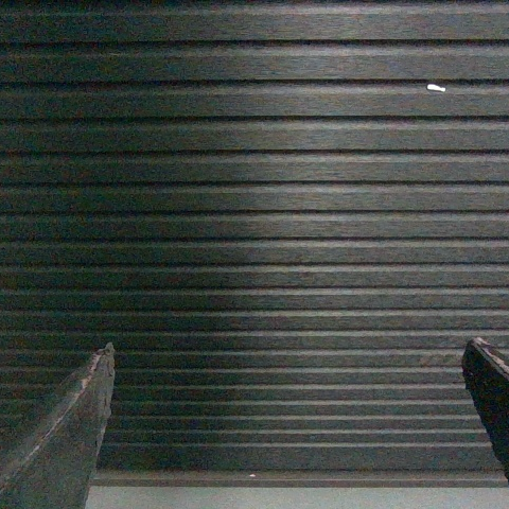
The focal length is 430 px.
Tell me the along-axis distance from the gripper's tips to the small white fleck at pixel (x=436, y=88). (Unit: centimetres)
22.2 cm
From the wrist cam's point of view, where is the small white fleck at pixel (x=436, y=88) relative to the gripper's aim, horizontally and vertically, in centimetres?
right: 11.2 cm / up: 3.0 cm
